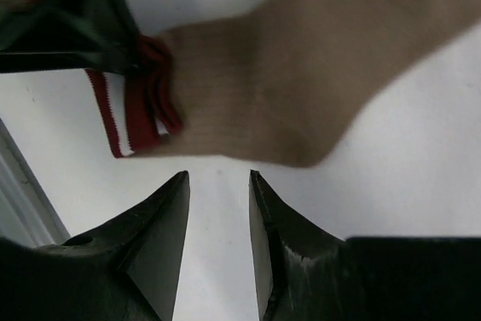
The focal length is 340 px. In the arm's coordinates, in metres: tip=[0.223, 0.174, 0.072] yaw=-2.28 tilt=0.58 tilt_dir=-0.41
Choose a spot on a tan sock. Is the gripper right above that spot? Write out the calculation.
Tan sock: at (271, 83)
Where the gripper would land: (241, 139)
Offset right in the picture ≈ 0.017 m
Offset up in the picture ≈ 0.034 m
Picture right, in the arm's axes = (cos(yaw), sin(yaw)) = (cos(-2.28), sin(-2.28)) = (-0.651, -0.759)
Picture up, in the arm's axes = (-sin(yaw), cos(yaw)) = (0.759, -0.651)
Move = offset right * picture right + offset up * picture up = 0.017 * (-0.651, -0.759) + 0.034 * (0.759, -0.651) = (0.015, -0.035) m
Target = tip + move = (0.223, 0.174) + (0.015, -0.035) = (0.238, 0.139) m
Length of the move = sqrt(0.015^2 + (-0.035)^2) = 0.038 m
Lined up (within 0.02 m)? 0.038 >= 0.02, so no
